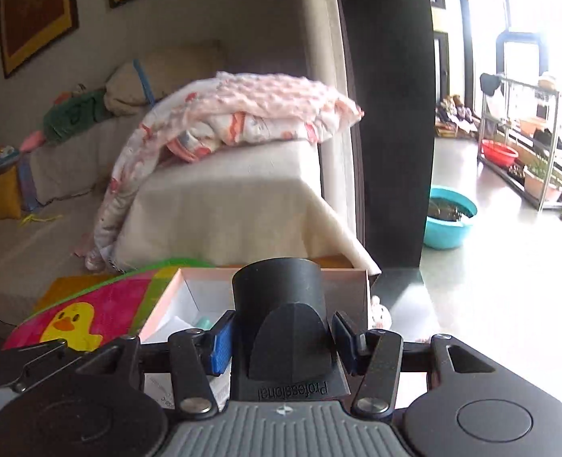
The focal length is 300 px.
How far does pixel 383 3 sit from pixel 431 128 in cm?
40.4

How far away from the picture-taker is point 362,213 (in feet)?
3.168

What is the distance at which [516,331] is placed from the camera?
775 millimetres

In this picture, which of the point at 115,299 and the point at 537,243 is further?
the point at 537,243

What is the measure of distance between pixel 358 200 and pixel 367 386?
89.8cm

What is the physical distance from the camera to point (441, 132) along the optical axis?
8.523 feet

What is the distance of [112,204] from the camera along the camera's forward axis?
0.461 meters

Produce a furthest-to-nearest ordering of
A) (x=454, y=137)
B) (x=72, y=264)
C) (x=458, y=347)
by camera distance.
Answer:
(x=454, y=137)
(x=72, y=264)
(x=458, y=347)

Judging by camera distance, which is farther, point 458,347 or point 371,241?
point 371,241

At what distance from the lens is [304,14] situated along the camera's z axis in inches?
20.46

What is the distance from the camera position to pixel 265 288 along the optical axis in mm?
117

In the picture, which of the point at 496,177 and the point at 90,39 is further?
the point at 496,177

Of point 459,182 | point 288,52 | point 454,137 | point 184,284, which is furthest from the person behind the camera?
point 454,137

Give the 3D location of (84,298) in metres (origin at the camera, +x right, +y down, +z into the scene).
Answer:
(-0.305, 0.103, 0.382)

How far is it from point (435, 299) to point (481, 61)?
2.827m

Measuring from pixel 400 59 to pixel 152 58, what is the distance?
32.18 inches

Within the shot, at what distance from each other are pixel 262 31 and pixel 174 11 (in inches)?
15.09

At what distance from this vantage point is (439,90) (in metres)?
2.831

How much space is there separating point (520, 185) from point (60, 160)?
8.803ft

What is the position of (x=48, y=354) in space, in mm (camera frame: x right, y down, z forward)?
(-163, 84, 148)

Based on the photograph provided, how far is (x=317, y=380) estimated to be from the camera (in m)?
0.107

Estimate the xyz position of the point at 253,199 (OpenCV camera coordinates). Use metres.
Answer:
(-0.034, -0.036, 0.372)

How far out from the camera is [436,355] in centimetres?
7.3
